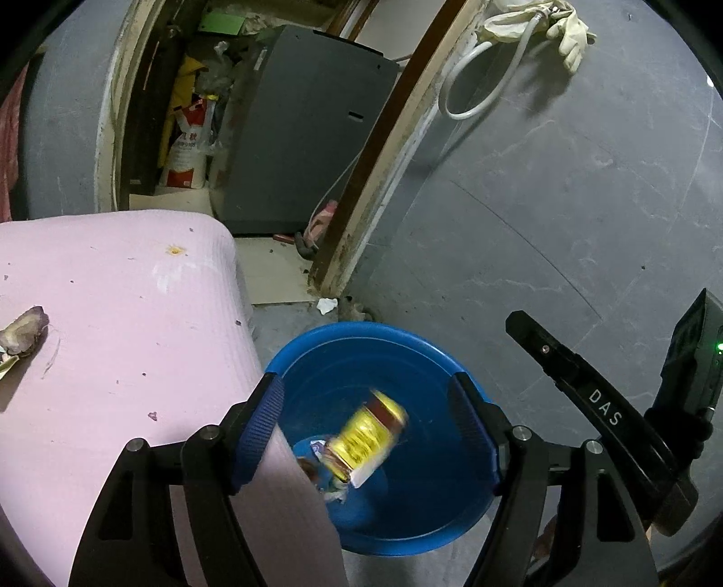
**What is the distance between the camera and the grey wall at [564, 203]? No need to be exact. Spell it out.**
eighteen inches

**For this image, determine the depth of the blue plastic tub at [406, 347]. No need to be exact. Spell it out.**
fourteen inches

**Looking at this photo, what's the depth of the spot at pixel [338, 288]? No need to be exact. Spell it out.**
thirty-eight inches

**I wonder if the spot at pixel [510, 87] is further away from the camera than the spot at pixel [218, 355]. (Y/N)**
Y

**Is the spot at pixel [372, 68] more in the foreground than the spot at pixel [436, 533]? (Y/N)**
N

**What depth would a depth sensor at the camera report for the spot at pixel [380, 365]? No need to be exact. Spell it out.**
fifteen inches

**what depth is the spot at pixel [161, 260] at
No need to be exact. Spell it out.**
six inches

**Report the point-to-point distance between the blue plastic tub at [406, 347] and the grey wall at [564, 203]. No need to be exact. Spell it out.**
eighteen inches

